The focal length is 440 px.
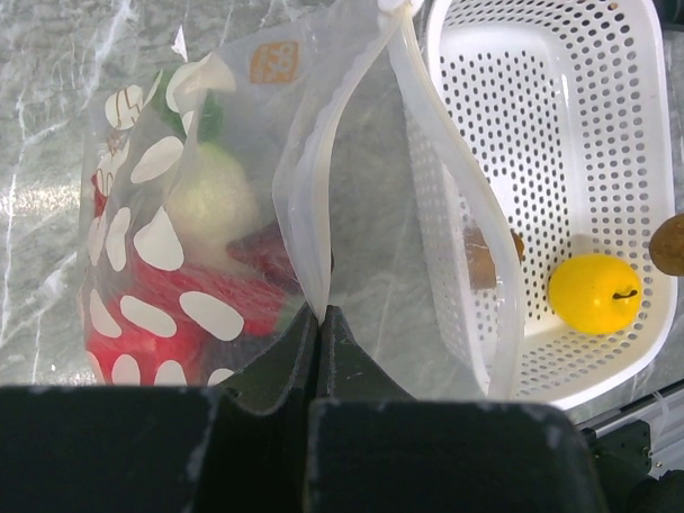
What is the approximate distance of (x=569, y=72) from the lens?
438 mm

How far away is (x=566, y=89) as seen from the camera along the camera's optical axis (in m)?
0.444

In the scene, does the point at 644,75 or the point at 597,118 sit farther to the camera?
the point at 597,118

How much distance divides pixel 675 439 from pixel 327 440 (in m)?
0.730

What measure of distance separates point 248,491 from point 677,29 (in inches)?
25.89

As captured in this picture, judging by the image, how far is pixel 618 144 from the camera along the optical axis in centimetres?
42.2

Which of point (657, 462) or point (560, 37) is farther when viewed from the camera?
point (657, 462)

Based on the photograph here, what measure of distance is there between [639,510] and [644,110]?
377mm

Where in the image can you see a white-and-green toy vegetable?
(215, 197)

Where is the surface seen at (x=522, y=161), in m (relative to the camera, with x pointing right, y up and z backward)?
(0.178, 0.094, -0.433)

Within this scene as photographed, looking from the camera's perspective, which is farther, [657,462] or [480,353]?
[657,462]

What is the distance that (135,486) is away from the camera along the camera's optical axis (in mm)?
29

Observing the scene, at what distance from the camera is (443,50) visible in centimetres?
39.1

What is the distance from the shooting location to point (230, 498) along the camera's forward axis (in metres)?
0.043

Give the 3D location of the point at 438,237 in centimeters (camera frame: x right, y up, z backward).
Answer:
(8.0, 1.5, -36.8)

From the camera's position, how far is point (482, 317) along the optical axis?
328mm

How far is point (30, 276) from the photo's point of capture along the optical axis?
29.4 centimetres

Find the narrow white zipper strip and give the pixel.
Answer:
[434, 137]

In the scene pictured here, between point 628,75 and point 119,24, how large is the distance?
425 millimetres
